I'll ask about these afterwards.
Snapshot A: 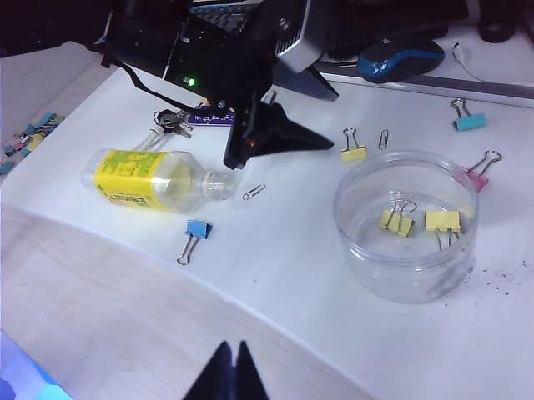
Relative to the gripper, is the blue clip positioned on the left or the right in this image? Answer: right
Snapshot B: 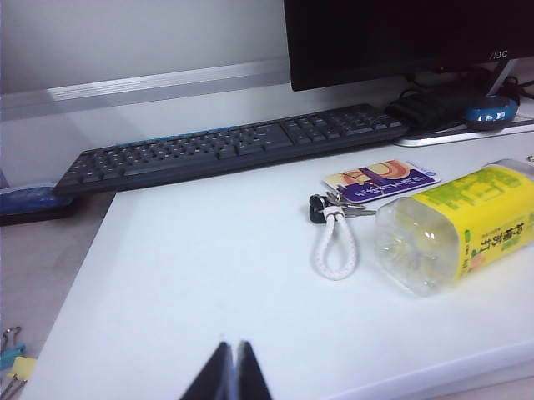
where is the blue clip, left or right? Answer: left
